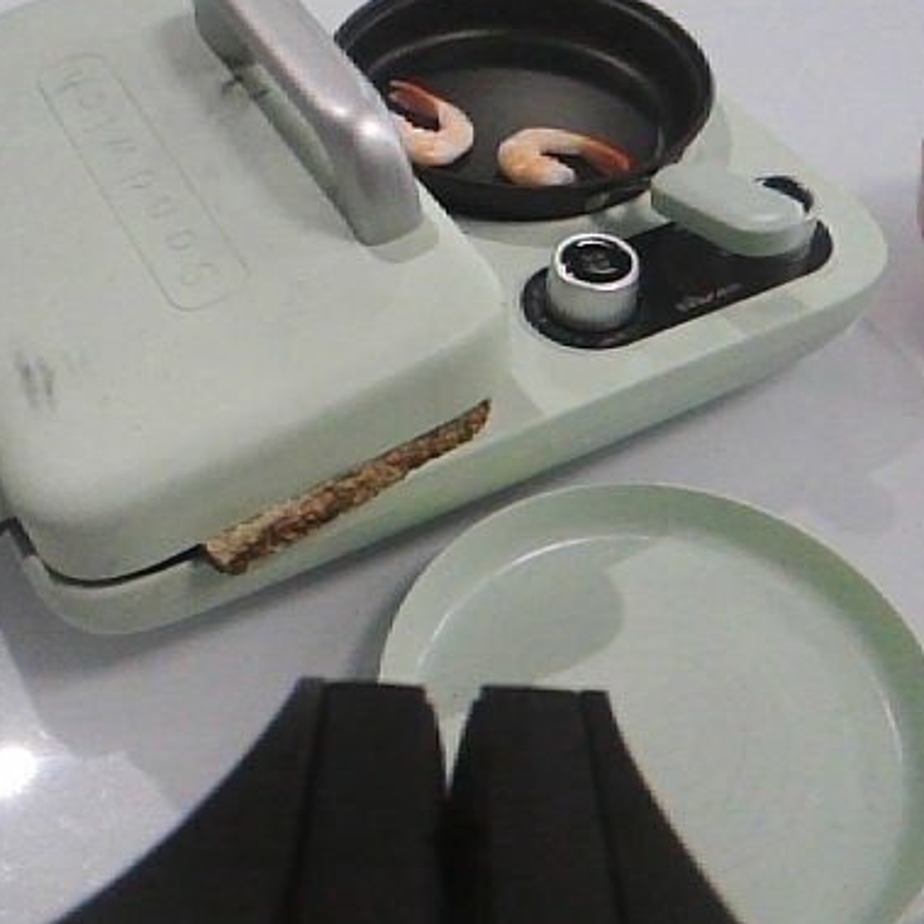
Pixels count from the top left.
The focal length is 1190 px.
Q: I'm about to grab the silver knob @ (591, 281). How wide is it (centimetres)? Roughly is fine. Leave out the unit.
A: 3
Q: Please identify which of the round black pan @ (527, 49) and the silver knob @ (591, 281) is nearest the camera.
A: silver knob
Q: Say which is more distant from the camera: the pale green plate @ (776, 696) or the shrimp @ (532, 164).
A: shrimp
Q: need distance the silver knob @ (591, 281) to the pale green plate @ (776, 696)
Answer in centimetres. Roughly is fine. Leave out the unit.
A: 16
